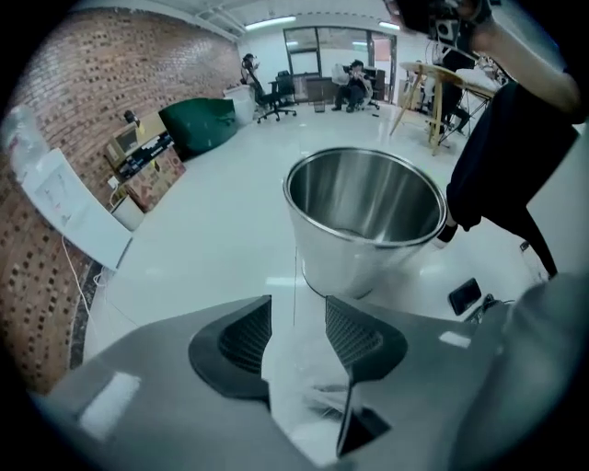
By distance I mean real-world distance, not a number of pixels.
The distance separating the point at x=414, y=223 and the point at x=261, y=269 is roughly 16.8 inches.
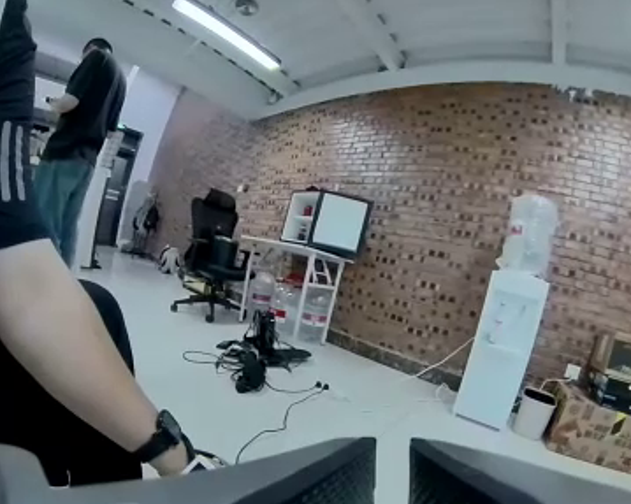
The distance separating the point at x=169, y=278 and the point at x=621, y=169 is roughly 201.3 inches.
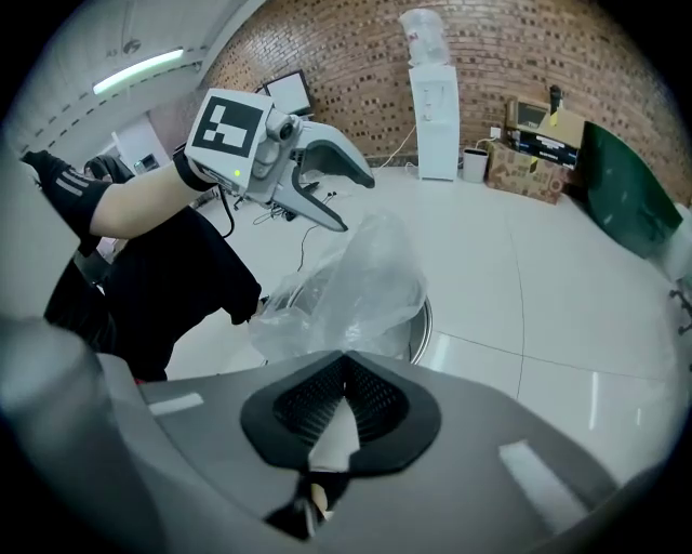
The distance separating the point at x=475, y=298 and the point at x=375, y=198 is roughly 35.9 inches.
